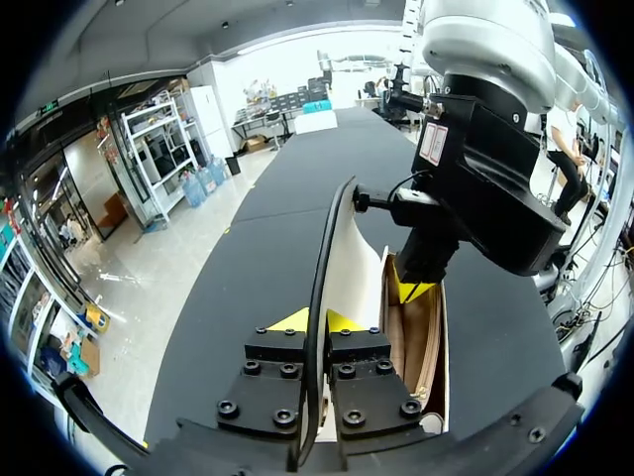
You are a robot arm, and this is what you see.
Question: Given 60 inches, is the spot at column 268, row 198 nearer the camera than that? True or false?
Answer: true

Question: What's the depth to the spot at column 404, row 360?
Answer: 8.2 inches

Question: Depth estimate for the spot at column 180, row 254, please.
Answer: 82.4 inches

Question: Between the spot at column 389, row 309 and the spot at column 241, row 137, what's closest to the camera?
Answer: the spot at column 389, row 309

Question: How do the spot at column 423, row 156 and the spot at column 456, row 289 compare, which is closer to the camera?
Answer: the spot at column 423, row 156

